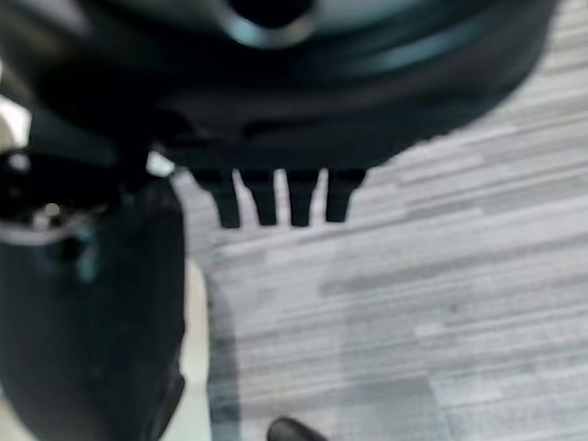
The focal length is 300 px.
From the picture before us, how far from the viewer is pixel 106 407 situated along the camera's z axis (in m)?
0.071

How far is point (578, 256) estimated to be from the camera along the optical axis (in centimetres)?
54.1

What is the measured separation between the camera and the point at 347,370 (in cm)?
56.9

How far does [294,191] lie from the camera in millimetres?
120

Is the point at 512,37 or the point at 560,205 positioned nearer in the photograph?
the point at 512,37

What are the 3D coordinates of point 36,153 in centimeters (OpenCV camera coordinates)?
(-5.3, -1.4, 6.3)

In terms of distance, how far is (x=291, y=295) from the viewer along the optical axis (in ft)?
2.166

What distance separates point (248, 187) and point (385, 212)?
608 mm

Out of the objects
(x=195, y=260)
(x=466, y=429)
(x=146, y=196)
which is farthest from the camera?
(x=195, y=260)

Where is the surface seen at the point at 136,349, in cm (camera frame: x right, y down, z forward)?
(-3.9, 3.2, 7.4)

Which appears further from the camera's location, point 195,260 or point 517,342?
point 195,260

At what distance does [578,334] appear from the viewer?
49.4 cm

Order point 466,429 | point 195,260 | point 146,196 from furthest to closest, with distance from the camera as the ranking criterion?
point 195,260, point 466,429, point 146,196

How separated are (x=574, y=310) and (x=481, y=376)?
0.199m

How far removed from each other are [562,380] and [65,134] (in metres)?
0.698

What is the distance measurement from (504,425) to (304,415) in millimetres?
336

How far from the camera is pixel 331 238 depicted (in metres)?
0.690

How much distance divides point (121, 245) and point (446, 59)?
70 millimetres

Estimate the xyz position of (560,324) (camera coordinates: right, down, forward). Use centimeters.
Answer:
(46.2, 18.1, 50.7)

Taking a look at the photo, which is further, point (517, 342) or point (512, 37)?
point (517, 342)

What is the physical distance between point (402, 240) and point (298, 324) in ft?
0.936

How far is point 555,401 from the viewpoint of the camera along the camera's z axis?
46.6cm

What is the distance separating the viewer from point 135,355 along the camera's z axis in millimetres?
74
